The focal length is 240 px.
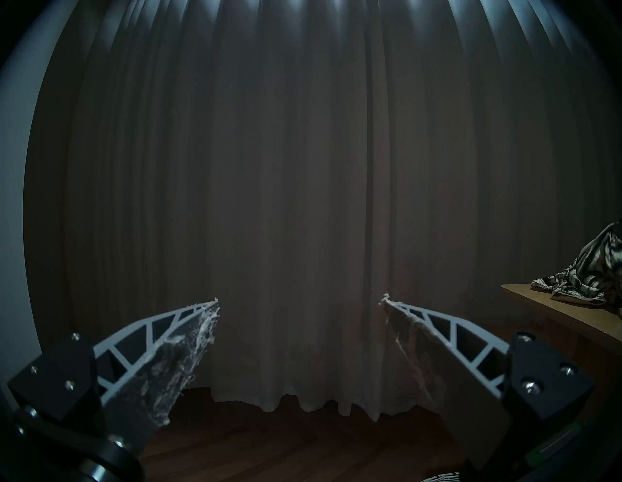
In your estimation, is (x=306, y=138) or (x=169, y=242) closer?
(x=306, y=138)

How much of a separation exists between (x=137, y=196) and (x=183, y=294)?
1.743 feet

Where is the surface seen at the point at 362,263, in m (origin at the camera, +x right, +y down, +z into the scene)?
(0.230, 0.100, 0.970)

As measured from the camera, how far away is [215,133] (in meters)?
1.000

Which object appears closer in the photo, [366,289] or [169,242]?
[366,289]

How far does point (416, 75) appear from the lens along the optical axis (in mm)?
924

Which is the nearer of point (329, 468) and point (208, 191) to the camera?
point (329, 468)

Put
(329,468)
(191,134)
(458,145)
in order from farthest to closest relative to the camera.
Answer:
1. (191,134)
2. (458,145)
3. (329,468)

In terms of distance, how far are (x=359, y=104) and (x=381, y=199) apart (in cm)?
40.5

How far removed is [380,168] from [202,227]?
0.811m

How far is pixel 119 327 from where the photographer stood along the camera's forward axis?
1144 millimetres

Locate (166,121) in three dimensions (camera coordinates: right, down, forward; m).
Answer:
(-0.673, -0.571, 1.041)

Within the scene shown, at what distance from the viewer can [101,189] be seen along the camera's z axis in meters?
1.115

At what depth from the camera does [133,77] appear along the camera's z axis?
1.053 meters

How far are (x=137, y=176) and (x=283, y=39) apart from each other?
95.0cm

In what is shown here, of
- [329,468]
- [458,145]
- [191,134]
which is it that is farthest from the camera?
[191,134]

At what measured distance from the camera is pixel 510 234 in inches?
37.20

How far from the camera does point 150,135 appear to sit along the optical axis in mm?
1047

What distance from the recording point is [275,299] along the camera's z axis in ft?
3.353

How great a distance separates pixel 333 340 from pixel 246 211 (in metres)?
0.682

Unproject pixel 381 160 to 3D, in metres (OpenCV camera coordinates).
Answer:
(0.300, -0.317, 0.931)

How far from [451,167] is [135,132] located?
4.913 feet

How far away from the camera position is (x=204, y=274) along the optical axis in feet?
3.470
